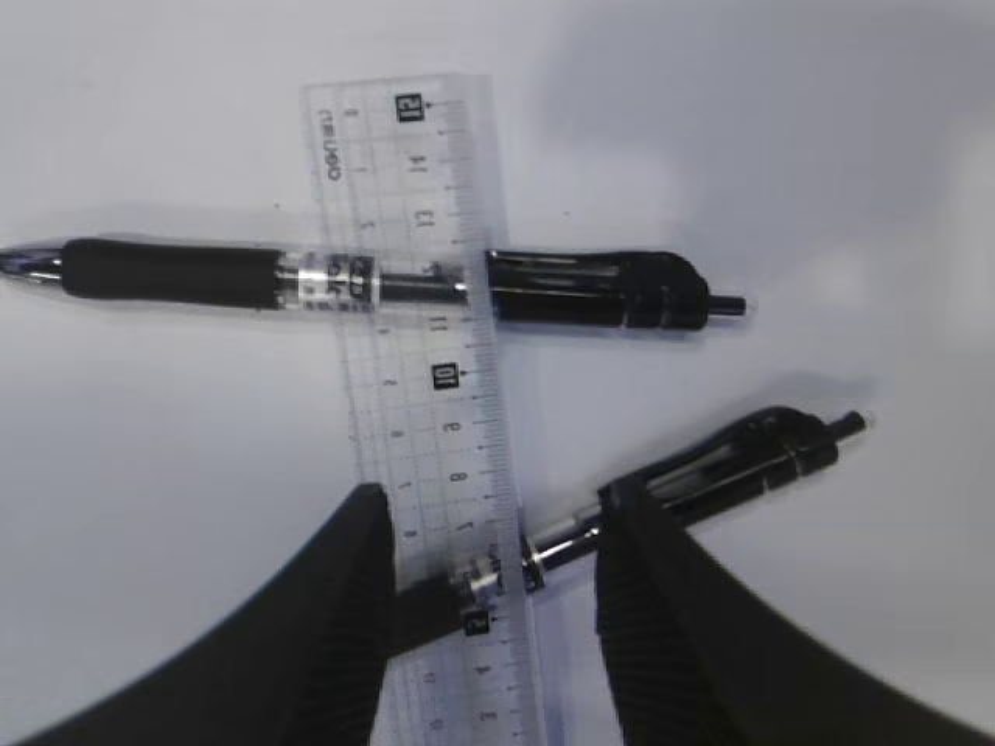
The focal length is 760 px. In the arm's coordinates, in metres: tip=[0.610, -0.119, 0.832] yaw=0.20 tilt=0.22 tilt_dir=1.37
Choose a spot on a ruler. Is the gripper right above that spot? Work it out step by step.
Ruler: at (392, 143)
Going straight down, the gripper lands at: (473, 426)
Error right in the picture: about -0.015 m
Error up in the picture: about 0.057 m
Picture right, in the arm's axes = (cos(yaw), sin(yaw)) = (cos(0.20), sin(0.20)) = (0.980, 0.199)
Picture up, in the arm's axes = (-sin(yaw), cos(yaw)) = (-0.199, 0.980)
Move = error right * picture right + error up * picture up = -0.015 * (0.980, 0.199) + 0.057 * (-0.199, 0.980) = (-0.026, 0.053) m
Goal = tip + move = (0.610, -0.119) + (-0.026, 0.053) = (0.584, -0.066) m
Length of the move = sqrt((-0.026)^2 + 0.053^2) = 0.059 m
Lined up (within 0.02 m)? 0.059 >= 0.02, so no
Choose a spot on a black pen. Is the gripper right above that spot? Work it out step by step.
Black pen: at (613, 288)
Going straight down, the gripper lands at: (473, 426)
Error right in the picture: about 0.027 m
Error up in the picture: about 0.029 m
Picture right, in the arm's axes = (cos(yaw), sin(yaw)) = (cos(0.20), sin(0.20)) = (0.980, 0.199)
Picture up, in the arm's axes = (-sin(yaw), cos(yaw)) = (-0.199, 0.980)
Move = error right * picture right + error up * picture up = 0.027 * (0.980, 0.199) + 0.029 * (-0.199, 0.980) = (0.021, 0.034) m
Goal = tip + move = (0.610, -0.119) + (0.021, 0.034) = (0.631, -0.085) m
Length of the move = sqrt(0.021^2 + 0.034^2) = 0.040 m
Lined up (within 0.02 m)? 0.040 >= 0.02, so no
